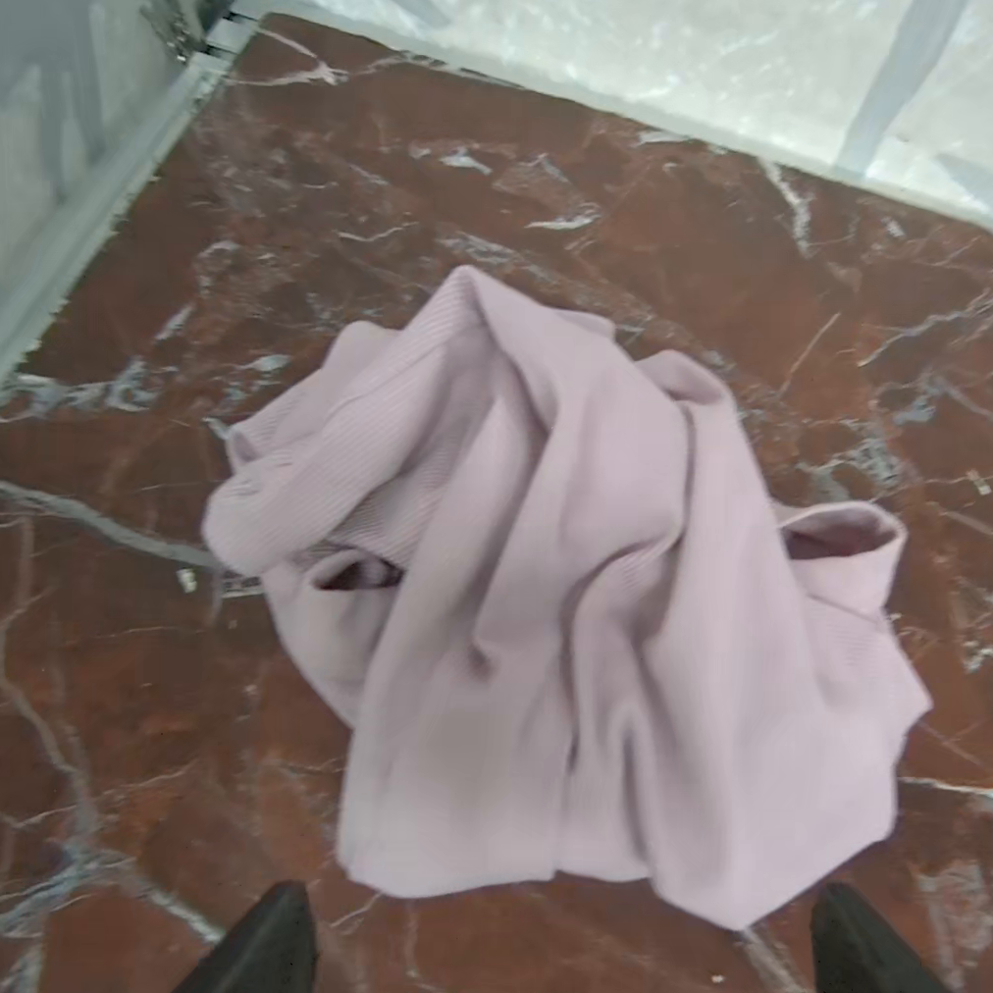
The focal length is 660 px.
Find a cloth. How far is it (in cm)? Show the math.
Pixel: (598, 650)
Endpoints: (207, 513), (910, 726)
Span in the image = √((910 - 207)² + (726 - 513)²) = 735 px
Real span ≈ 23.4 cm
Distance = focal length × real span / span in the image = 660 × 23.4 / 735 = 21.0 cm
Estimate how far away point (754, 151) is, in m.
0.36
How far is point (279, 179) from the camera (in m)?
0.31
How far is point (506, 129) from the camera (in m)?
0.34
